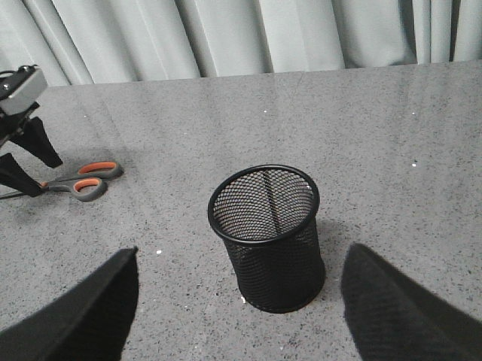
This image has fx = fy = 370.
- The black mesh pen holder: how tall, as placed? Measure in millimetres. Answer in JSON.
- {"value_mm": 92}
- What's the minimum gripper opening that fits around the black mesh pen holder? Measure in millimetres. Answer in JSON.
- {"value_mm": 76}
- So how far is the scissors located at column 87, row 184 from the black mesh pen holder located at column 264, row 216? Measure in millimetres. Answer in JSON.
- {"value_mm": 300}
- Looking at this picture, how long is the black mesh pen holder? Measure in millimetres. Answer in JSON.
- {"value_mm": 126}
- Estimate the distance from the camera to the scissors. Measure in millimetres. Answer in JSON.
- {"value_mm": 523}
